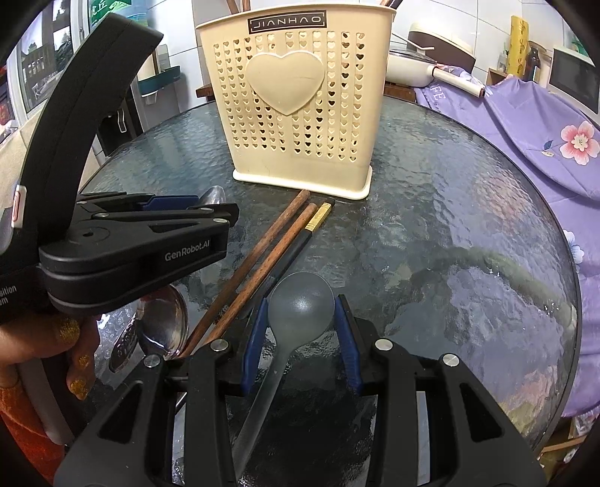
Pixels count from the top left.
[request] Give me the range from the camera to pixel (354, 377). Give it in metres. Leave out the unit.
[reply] 0.069
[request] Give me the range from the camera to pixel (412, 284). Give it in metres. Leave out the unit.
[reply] 0.138
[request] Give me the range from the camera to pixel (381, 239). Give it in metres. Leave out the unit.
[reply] 0.164
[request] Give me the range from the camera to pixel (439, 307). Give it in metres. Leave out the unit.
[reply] 0.125
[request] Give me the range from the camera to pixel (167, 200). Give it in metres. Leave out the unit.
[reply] 0.150
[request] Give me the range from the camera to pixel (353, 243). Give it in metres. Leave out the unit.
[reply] 0.162
